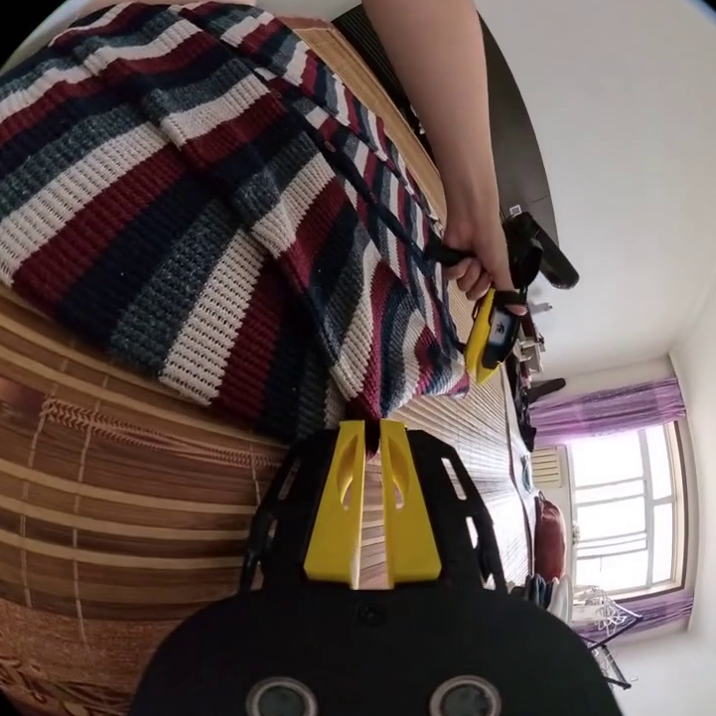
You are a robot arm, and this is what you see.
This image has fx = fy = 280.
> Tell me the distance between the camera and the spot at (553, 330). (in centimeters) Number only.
242
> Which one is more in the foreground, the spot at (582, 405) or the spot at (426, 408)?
spot at (426, 408)
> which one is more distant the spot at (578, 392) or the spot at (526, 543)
spot at (578, 392)
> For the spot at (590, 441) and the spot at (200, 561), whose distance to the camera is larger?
spot at (590, 441)
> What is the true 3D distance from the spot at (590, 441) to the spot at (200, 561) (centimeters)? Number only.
405
